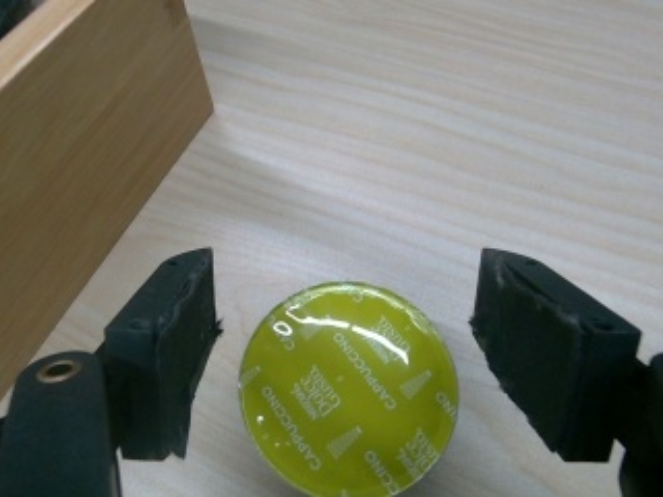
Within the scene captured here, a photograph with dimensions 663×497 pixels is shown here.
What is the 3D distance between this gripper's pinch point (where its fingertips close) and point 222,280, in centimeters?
6.4

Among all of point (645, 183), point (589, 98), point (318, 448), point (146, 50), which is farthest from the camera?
point (589, 98)

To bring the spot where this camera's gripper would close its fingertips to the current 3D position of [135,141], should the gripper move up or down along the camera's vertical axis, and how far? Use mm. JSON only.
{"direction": "up", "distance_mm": 45}

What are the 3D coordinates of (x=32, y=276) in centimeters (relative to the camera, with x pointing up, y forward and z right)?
(-0.9, 13.4, -9.3)

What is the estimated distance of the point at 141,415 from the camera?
67 mm

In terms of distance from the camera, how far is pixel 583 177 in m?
0.183

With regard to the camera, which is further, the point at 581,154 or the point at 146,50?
the point at 581,154

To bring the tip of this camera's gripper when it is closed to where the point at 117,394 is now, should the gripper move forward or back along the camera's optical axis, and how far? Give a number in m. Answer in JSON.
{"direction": "back", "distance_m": 0.046}

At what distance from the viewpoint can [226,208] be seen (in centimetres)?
17.6

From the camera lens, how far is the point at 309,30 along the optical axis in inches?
8.95

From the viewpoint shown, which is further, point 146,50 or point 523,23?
point 523,23

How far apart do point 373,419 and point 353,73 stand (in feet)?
0.535

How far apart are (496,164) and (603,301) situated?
0.213 feet

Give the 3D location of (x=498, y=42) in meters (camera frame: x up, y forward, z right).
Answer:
(0.100, 0.223, 0.081)

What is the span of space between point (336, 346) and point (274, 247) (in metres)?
0.065

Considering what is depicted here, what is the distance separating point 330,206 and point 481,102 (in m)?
0.087

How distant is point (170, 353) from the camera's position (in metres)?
0.070

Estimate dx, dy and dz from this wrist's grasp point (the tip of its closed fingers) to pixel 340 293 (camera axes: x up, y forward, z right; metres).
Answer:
(-0.005, 0.007, 0.000)

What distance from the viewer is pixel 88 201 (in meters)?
0.146

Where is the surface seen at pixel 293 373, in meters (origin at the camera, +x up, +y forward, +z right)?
(-0.031, 0.109, -0.010)

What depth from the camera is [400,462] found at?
0.334 feet

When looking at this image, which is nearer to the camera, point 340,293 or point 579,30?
point 340,293

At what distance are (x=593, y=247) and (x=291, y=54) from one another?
0.157 m

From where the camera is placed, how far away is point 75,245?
0.483 ft

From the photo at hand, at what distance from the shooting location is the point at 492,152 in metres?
0.190

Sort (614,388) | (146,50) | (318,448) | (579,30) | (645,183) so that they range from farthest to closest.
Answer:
(579,30) → (645,183) → (146,50) → (318,448) → (614,388)

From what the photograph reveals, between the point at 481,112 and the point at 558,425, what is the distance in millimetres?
160
